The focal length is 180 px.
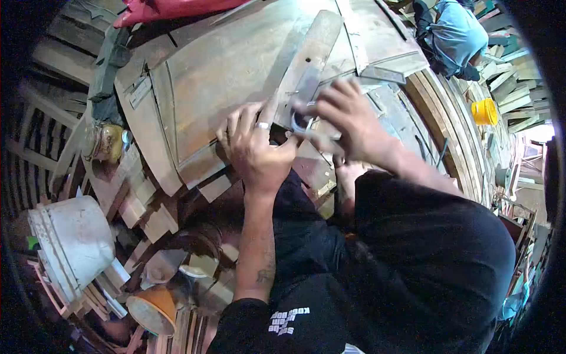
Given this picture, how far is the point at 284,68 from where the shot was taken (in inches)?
10.00

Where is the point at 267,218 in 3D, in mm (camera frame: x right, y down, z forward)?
(-21, 60, 285)

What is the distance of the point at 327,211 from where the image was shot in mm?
504

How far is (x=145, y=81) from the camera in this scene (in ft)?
0.878

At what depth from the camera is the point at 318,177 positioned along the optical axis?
1.015 metres

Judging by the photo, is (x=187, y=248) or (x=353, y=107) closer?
(x=353, y=107)

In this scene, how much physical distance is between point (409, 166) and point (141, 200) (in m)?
0.646

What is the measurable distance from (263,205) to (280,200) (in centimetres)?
16.5

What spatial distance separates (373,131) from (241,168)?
191 mm

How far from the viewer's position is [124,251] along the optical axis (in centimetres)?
57.1

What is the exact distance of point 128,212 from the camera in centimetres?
42.1

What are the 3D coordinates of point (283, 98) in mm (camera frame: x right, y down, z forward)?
(4, -118, 241)

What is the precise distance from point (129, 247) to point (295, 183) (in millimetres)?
800

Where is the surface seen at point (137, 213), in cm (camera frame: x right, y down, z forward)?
(-44.8, 10.1, 43.1)

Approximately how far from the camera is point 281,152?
248 mm

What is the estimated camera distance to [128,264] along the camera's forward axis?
57.4 cm

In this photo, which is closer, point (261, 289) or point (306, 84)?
point (306, 84)

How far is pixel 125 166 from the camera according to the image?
13.21 inches

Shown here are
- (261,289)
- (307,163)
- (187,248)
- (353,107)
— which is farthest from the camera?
(307,163)

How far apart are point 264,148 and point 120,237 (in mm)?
858

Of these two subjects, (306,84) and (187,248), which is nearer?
(306,84)

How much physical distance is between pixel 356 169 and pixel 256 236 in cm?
32.8

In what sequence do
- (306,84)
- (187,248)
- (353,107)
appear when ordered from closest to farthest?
1. (353,107)
2. (306,84)
3. (187,248)
